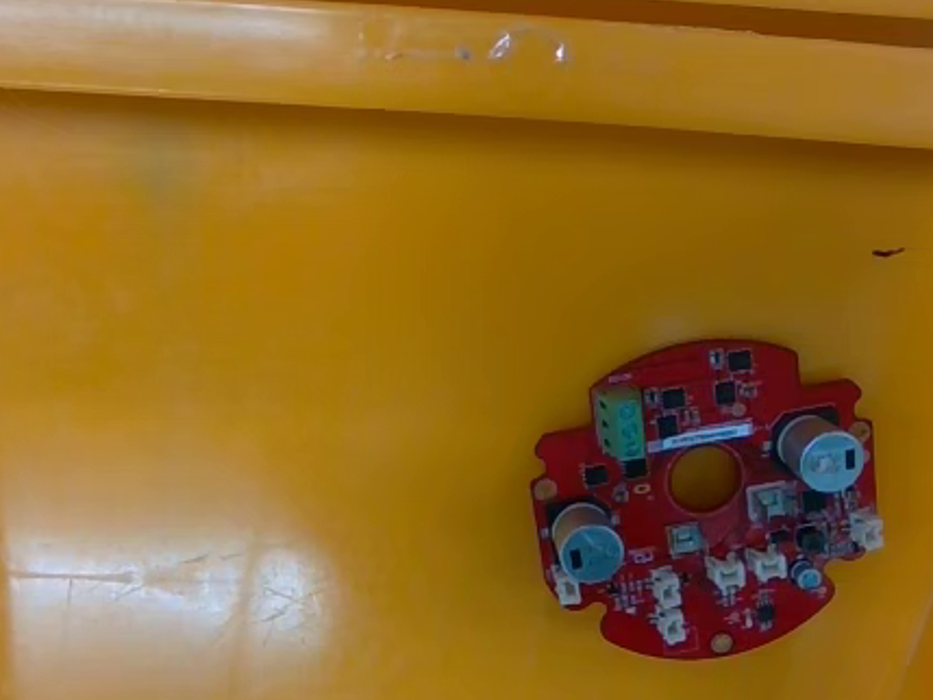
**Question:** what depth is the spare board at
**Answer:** Approximately 23.2 centimeters.

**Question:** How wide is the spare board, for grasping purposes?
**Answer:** Approximately 9.0 centimeters.

